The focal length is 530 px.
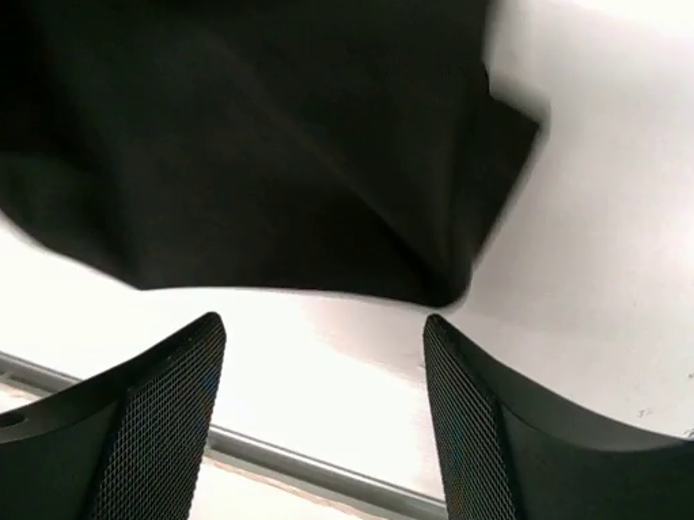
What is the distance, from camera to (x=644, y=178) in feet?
0.566

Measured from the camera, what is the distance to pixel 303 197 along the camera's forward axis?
206mm

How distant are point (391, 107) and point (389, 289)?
7.8cm

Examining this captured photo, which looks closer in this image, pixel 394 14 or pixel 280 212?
pixel 394 14

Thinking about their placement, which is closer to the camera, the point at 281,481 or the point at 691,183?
the point at 691,183

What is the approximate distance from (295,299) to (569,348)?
0.393 feet

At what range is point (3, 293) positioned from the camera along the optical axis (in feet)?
1.003

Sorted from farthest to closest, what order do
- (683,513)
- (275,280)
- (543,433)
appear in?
(275,280) > (543,433) > (683,513)

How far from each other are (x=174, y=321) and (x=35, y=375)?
0.471 feet

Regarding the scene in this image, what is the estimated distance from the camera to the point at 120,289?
0.275m

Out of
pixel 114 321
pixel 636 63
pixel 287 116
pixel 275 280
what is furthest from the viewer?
pixel 114 321

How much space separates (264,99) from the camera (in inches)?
7.20

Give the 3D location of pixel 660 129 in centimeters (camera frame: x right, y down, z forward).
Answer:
(9.7, -4.0, 16.3)

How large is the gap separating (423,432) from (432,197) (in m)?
0.139

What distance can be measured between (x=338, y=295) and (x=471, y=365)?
136 mm

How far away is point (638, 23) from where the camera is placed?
0.150 metres

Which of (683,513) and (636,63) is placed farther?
(636,63)

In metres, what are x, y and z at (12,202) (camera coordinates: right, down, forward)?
(-0.142, -0.024, 0.223)

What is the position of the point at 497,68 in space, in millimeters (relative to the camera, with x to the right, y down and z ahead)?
(47, -60, 167)

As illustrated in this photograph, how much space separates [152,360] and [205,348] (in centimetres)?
2.5

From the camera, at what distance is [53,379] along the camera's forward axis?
344mm

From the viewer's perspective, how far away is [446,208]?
19.1cm

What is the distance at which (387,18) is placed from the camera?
160mm
